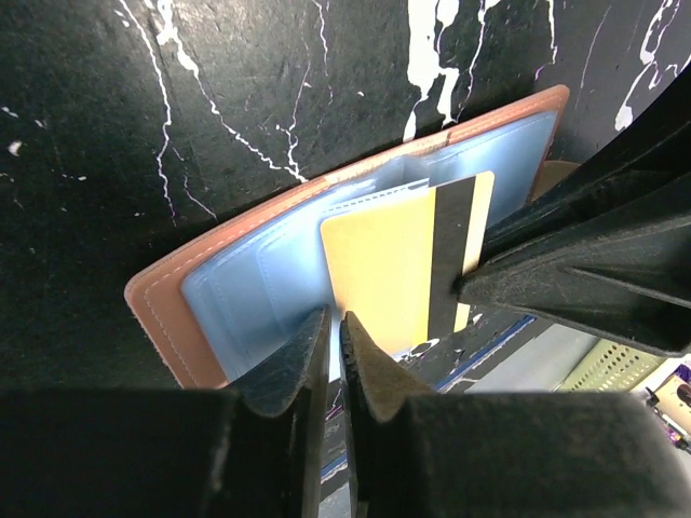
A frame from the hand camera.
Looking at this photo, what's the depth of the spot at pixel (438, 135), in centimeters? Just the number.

12.8

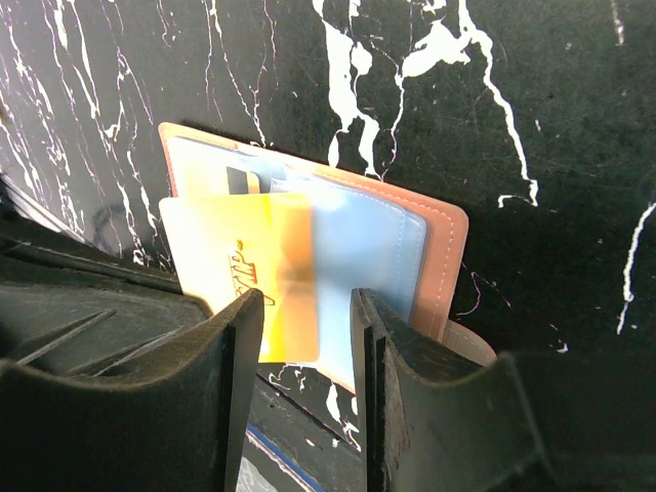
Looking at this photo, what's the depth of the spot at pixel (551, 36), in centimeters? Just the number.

8.6

